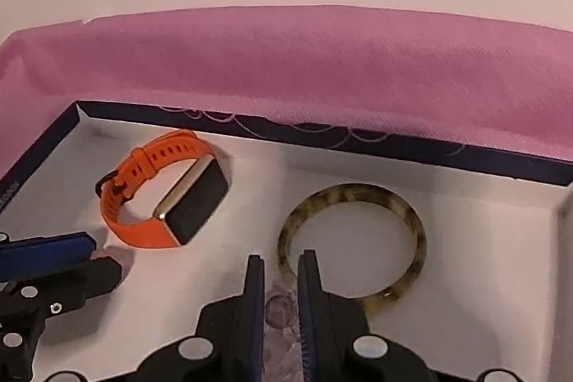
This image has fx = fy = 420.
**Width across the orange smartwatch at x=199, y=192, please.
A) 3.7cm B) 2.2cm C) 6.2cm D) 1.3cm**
C) 6.2cm

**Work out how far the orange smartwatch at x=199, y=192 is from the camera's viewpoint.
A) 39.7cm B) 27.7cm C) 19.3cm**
C) 19.3cm

